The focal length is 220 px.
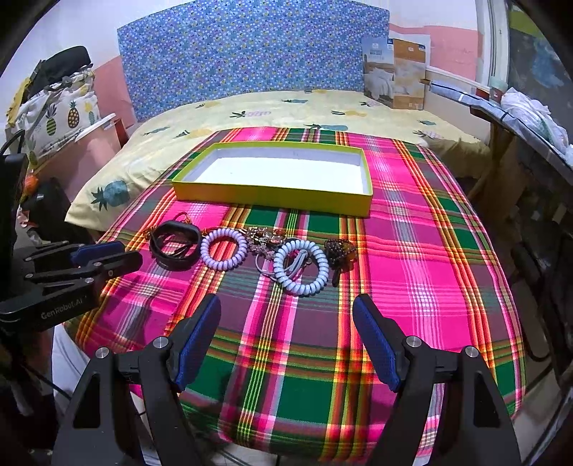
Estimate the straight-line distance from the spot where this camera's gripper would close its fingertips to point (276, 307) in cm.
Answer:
6.0

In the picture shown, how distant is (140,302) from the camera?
0.185 meters

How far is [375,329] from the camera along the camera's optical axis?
0.276 feet

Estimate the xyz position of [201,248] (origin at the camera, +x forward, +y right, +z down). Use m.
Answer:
(0.227, -0.091, 0.008)

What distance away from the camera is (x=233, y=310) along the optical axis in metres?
0.183

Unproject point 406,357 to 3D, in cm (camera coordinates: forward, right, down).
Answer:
(6.6, 4.6, 4.5)

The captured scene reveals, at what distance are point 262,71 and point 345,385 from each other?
5.353 feet

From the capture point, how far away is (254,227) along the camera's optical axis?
25.4 cm

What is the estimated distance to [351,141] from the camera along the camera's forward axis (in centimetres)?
44.5

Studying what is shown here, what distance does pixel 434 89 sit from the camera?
45.0 cm

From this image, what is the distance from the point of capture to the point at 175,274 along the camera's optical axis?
0.694 ft

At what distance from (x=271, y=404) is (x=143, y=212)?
0.315 meters

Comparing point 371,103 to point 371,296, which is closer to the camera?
point 371,296

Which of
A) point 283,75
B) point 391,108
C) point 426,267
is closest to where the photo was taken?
point 426,267

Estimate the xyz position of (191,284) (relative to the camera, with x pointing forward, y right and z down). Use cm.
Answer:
(20.2, -9.3, 4.4)

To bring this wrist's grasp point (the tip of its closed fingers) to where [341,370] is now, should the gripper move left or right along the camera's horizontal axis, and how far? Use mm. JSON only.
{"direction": "right", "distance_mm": 41}

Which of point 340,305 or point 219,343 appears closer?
point 219,343

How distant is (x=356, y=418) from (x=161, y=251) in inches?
9.33

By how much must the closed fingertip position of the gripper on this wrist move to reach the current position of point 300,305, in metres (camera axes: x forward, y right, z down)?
(0.056, 0.012, 0.019)

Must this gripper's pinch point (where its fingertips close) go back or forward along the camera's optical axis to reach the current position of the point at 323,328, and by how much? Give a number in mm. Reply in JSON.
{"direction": "forward", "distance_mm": 38}

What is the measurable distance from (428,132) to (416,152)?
60.6cm

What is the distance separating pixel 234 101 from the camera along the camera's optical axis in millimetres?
1144

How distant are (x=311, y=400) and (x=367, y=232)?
0.186 meters

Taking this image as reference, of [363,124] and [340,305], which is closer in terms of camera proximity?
[340,305]

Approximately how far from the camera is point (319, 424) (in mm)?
113

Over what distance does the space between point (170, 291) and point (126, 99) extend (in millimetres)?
1642

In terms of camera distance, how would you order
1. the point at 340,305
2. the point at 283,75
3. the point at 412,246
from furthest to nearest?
the point at 283,75
the point at 412,246
the point at 340,305
